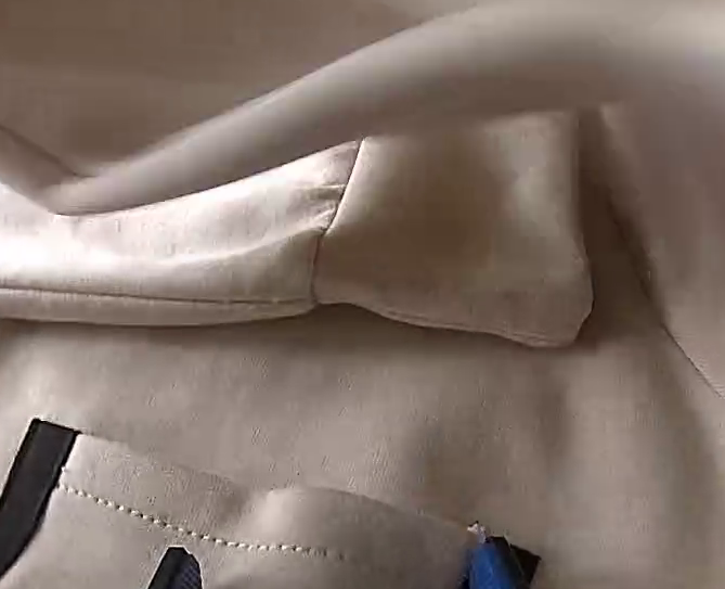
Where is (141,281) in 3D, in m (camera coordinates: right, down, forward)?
(-0.052, -0.004, 0.153)

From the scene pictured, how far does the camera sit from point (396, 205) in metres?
0.17

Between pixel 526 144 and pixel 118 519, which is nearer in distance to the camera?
pixel 118 519

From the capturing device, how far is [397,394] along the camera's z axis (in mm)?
147

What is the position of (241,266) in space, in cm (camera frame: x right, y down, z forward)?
(-2.8, -0.7, 15.2)

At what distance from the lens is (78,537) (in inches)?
4.71

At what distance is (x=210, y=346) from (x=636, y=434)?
10.2cm

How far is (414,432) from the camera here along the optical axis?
0.459 feet

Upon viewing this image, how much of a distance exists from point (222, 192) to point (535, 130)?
0.308 ft

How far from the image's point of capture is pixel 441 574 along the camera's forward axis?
118mm

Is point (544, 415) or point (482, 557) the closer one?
point (482, 557)

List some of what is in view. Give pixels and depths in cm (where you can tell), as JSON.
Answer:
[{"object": "jacket", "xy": [338, 387], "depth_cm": 14.9}, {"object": "sleeve", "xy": [120, 5]}]

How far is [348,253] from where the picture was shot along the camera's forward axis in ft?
0.52

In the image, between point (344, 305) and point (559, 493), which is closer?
point (559, 493)

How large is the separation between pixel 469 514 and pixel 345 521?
0.03 meters

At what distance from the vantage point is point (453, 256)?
16.5cm

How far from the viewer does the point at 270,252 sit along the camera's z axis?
0.505 ft

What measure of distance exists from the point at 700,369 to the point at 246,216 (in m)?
0.12
